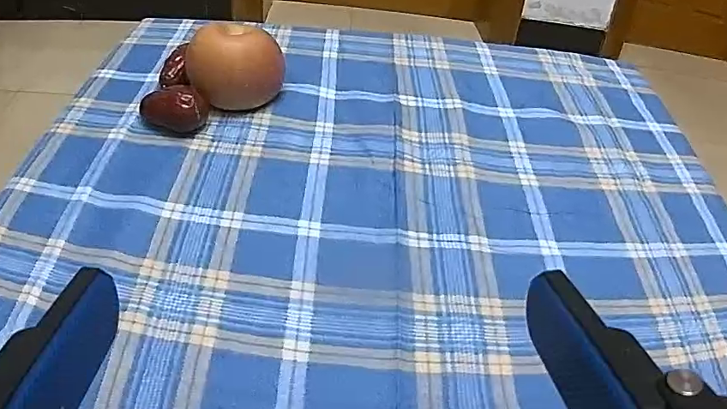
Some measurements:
If the picture stays fixed, which way must the frame move to put the large round orange-brown fruit at (x=236, y=64) in the centre, right or left?

left

Where would you grab the smaller dark red fruit at (x=178, y=111), its left or right side, to pull it out toward the nearest side edge of the image?

left

